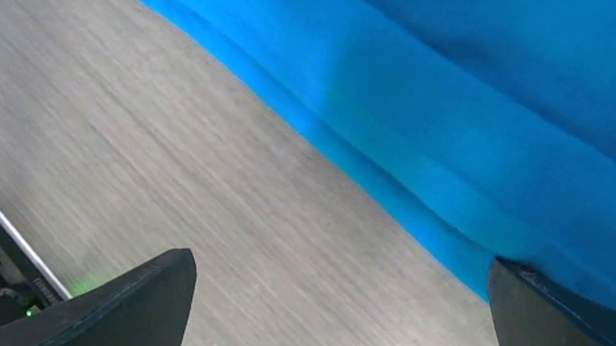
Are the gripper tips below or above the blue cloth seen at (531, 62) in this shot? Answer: below
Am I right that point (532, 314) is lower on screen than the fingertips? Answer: yes
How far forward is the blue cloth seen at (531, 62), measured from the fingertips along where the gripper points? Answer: 1.1 inches
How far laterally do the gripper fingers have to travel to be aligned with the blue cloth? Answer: right: 1.9 inches
